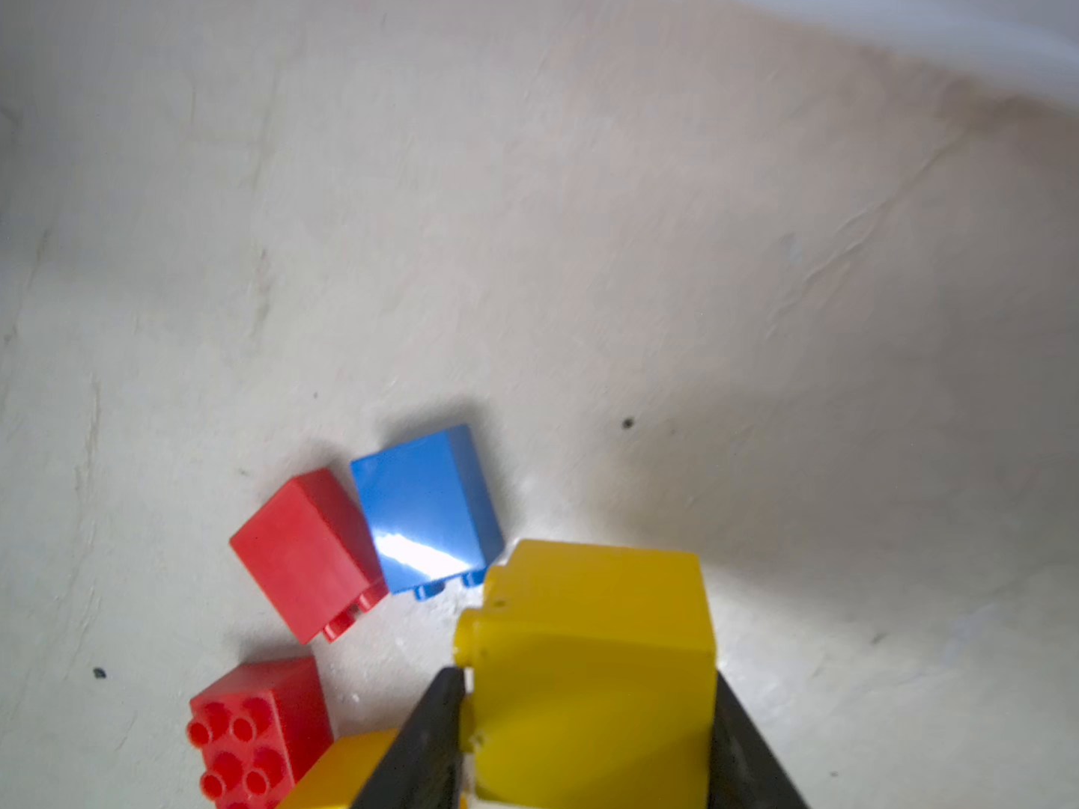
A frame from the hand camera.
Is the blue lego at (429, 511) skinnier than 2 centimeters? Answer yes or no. No
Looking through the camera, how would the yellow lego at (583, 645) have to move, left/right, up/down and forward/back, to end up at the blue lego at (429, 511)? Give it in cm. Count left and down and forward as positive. (4.4, -0.9, 6.5)
